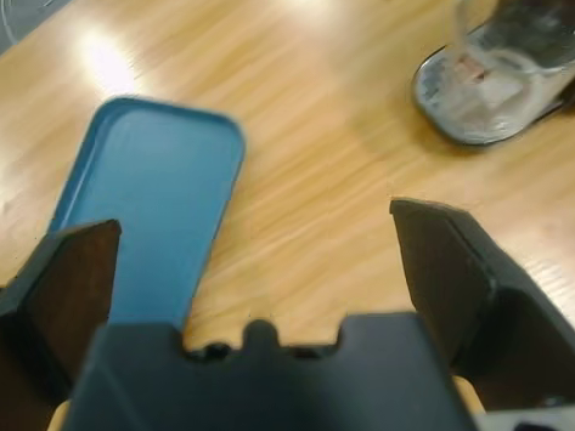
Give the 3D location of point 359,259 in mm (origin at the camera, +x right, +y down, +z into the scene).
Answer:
(56, 34, 285)

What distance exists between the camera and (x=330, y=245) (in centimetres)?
29.2

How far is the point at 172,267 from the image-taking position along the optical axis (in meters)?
0.31

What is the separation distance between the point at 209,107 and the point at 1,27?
6.151 ft

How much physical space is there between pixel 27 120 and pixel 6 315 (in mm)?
423

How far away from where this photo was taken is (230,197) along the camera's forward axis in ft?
1.02

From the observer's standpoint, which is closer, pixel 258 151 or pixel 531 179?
pixel 531 179

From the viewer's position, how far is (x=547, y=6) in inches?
8.70

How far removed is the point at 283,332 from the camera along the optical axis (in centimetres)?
28.1

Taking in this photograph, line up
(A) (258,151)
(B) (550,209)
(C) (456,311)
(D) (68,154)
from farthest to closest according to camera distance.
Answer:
(D) (68,154)
(A) (258,151)
(B) (550,209)
(C) (456,311)

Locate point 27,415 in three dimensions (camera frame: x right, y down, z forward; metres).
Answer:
(-0.055, 0.042, 0.069)

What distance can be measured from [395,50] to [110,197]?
0.955 feet

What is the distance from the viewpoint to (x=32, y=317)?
69 mm

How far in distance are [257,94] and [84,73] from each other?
20.5 cm

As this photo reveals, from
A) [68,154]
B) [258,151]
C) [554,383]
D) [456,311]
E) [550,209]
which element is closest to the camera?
[554,383]

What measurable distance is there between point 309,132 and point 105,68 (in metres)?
0.24

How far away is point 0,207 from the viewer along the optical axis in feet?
1.21

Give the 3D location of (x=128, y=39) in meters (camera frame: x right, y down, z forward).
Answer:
(-0.171, -0.189, 0.391)

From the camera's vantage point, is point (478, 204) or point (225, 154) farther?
point (225, 154)

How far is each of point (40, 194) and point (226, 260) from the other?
0.732ft

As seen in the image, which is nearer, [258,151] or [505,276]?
[505,276]

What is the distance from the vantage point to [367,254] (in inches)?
11.20

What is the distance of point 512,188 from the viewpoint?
277 mm
